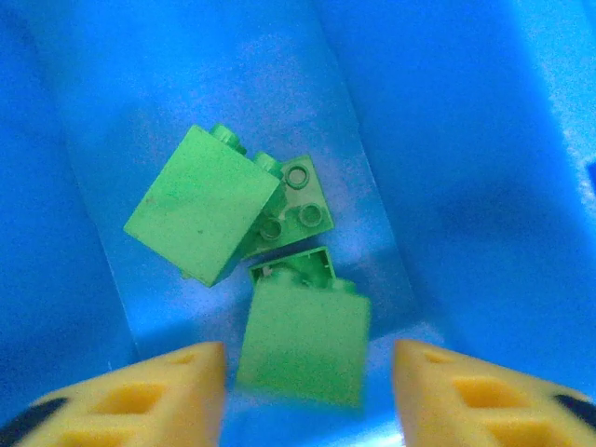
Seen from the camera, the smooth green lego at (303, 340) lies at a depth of 0.09 m.
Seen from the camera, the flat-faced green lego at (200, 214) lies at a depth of 0.11 m.
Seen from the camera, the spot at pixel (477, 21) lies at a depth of 0.07 m.
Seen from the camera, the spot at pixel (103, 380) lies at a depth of 0.07 m.
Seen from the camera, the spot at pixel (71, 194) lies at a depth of 0.15 m.
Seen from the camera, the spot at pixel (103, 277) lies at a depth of 0.15 m.
